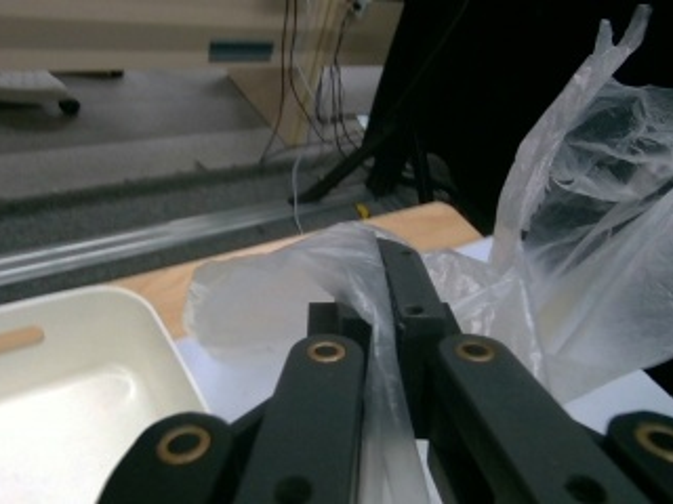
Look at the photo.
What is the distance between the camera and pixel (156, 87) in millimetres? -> 1646
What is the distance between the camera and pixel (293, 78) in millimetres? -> 1487
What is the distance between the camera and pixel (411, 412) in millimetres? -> 79
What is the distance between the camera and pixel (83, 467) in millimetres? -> 299
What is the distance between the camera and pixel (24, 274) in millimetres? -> 1006
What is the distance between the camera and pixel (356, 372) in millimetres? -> 68
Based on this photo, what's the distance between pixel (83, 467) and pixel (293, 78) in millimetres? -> 1387
